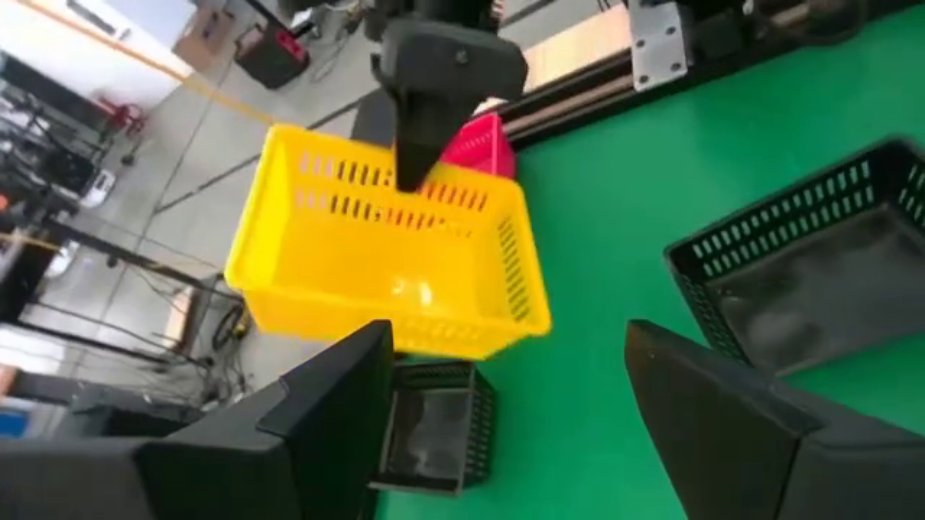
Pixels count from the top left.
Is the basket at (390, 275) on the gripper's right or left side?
left
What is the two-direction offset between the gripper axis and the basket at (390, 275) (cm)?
6.0 centimeters to the left; 5.4 centimeters down
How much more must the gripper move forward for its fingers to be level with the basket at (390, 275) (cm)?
18.6 centimeters
